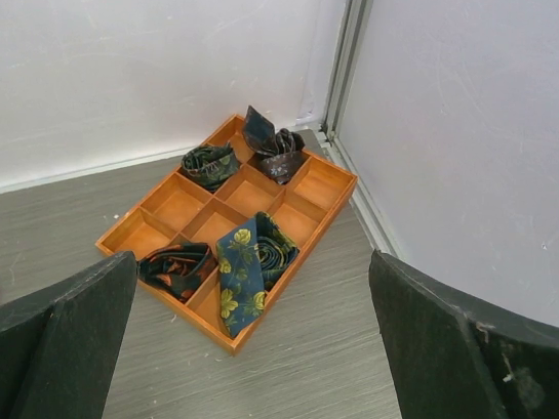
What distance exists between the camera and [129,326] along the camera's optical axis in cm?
56.2

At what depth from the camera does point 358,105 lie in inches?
28.56

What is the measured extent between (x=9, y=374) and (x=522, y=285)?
0.51 m

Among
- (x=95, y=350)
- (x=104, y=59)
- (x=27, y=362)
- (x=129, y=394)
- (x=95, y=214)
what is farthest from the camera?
(x=95, y=214)

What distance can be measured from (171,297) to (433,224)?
15.19 inches

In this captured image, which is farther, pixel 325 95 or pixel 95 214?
pixel 325 95

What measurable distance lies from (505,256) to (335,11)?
44.0 cm

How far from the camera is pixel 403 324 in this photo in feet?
0.38

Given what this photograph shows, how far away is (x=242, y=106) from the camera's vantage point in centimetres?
74.1

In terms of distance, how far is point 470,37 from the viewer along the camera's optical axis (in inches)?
17.75

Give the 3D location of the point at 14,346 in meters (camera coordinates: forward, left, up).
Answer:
(0.073, 0.050, -0.026)

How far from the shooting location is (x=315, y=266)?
0.63 m

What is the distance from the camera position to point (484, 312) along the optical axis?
8.9 centimetres

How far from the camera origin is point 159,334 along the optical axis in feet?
1.83

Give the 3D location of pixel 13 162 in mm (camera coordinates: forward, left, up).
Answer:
(667, 459, 82)

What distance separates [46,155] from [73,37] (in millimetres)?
234

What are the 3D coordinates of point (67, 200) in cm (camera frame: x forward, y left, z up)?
(67.6, 36.8, 1.6)

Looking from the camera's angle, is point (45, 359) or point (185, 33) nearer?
point (45, 359)

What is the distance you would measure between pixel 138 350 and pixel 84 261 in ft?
0.57

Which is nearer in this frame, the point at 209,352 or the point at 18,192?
the point at 209,352

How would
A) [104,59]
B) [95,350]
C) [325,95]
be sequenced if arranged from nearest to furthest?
[95,350], [104,59], [325,95]

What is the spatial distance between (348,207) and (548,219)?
1.073 feet

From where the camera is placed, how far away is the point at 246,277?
55.0 centimetres
